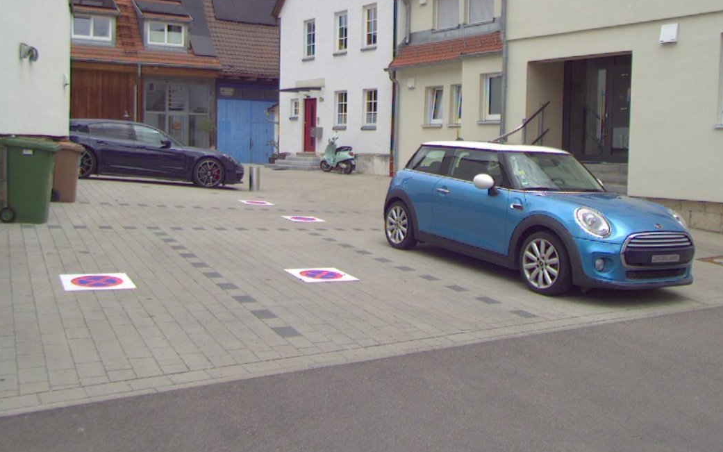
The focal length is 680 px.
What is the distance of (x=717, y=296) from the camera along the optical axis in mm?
7137

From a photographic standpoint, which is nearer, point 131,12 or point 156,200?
point 156,200

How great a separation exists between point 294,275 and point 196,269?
948 mm

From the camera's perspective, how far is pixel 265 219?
33.7 ft

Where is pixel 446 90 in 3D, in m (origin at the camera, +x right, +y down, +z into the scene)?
(2.40, -3.72, 19.48)

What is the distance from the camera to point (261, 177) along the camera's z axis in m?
19.4

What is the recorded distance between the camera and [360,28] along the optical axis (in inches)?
894

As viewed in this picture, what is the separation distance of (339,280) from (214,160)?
33.4ft

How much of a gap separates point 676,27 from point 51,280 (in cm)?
1071

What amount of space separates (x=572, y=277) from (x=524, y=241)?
625 millimetres

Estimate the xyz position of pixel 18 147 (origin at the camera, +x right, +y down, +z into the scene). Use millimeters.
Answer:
(-4341, -943, 8324)

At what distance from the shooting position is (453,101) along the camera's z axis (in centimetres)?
1960

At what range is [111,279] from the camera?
5.93 m

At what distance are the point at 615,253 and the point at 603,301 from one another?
0.44 meters

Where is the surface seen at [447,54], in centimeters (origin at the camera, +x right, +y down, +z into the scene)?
(236, -455, 1877)

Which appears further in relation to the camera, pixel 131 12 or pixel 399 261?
pixel 131 12

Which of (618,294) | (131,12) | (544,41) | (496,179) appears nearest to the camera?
(618,294)

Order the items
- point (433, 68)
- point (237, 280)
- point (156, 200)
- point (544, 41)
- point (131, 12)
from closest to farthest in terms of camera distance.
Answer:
point (237, 280)
point (156, 200)
point (544, 41)
point (433, 68)
point (131, 12)

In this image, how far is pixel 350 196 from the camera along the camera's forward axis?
605 inches

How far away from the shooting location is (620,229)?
6.49m

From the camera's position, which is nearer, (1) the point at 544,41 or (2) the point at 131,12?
(1) the point at 544,41

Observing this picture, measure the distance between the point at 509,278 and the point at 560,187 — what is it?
104 centimetres

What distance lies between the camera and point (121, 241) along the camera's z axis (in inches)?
302
